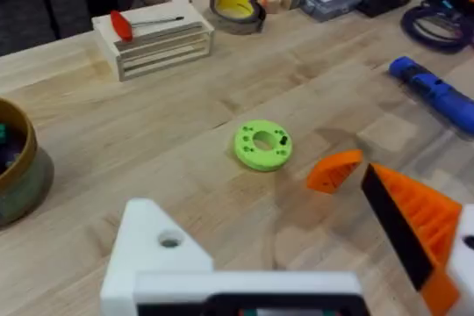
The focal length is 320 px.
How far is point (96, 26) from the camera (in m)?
0.547
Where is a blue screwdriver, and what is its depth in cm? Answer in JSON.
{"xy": [455, 105], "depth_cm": 55.9}
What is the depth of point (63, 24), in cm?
198.9
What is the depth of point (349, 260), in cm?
41.6
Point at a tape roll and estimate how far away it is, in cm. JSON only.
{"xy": [240, 14], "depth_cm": 68.7}
